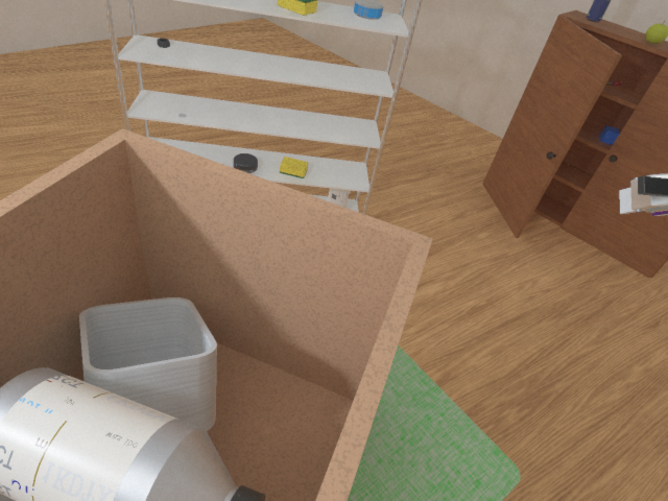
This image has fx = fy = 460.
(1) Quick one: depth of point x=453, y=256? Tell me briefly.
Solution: Estimated at 1.755 m.
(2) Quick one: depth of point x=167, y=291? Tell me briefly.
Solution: Estimated at 0.467 m.
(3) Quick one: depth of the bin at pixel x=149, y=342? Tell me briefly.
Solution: Estimated at 0.424 m.
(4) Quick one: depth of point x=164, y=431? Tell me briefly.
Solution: Estimated at 0.248 m.
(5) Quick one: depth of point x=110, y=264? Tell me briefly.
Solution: Estimated at 0.399 m.
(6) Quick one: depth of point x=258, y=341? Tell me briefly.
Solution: Estimated at 0.464 m.
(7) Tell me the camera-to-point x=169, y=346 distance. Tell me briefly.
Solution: It's about 0.434 m away.
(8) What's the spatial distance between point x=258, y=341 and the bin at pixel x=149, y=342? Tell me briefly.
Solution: approx 0.102 m
